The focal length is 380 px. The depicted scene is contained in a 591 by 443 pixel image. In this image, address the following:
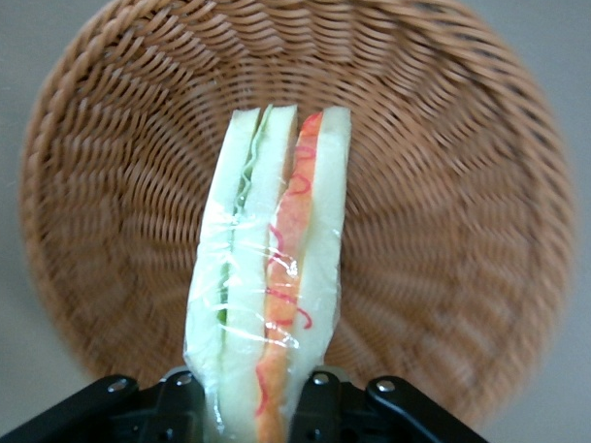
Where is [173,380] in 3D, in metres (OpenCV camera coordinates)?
(-0.037, 0.048, 0.113)

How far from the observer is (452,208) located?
0.217 metres

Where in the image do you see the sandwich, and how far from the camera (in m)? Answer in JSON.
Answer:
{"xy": [271, 283], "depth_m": 0.121}

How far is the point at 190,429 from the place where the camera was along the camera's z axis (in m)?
0.086

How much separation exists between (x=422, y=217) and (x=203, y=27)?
0.157m

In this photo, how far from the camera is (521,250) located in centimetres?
18.8

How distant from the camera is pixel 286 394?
109mm

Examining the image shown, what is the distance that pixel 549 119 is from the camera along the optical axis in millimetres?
161

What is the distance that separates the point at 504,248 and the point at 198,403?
169mm

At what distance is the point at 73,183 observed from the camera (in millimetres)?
219

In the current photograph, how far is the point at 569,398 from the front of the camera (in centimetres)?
25.8

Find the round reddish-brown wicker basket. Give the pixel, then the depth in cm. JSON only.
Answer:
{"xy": [445, 243], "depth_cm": 22.4}

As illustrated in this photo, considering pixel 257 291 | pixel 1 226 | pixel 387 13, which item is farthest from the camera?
pixel 1 226

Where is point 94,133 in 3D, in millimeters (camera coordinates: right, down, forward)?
(-114, -50, 212)

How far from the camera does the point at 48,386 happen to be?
1.027 ft

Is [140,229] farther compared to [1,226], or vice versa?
[1,226]

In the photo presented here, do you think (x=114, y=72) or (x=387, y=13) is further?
(x=114, y=72)

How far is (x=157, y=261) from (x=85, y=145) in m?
0.084

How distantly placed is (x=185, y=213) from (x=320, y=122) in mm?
129
